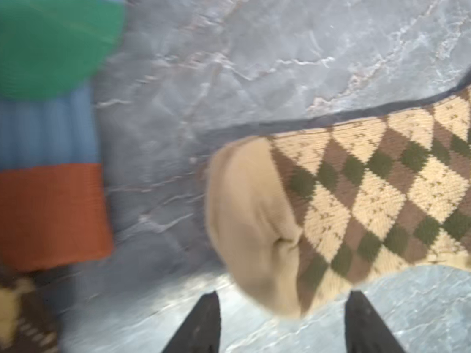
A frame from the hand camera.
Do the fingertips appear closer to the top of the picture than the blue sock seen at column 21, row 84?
no
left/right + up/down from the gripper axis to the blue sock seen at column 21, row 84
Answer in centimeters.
left: 10.1cm, up: 5.9cm
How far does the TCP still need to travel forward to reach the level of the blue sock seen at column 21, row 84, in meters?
0.049m
